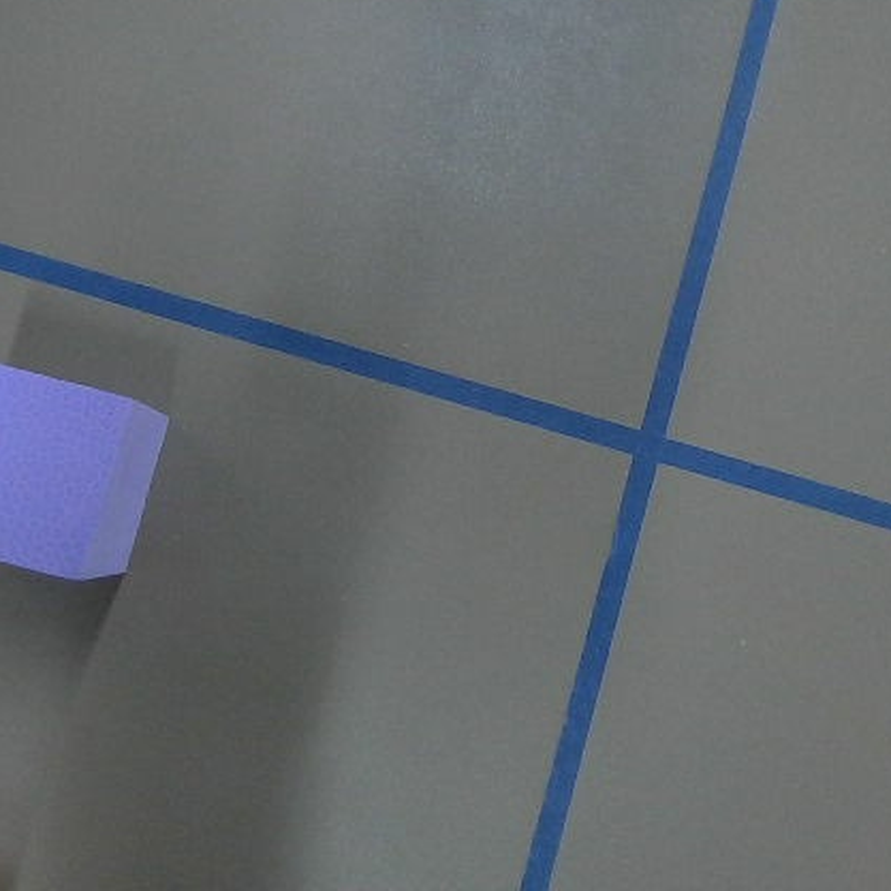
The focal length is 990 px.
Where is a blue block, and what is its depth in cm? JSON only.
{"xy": [33, 475], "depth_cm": 31.7}
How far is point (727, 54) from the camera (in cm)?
41.2
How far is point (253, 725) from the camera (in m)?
0.368
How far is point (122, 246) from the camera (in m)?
0.390
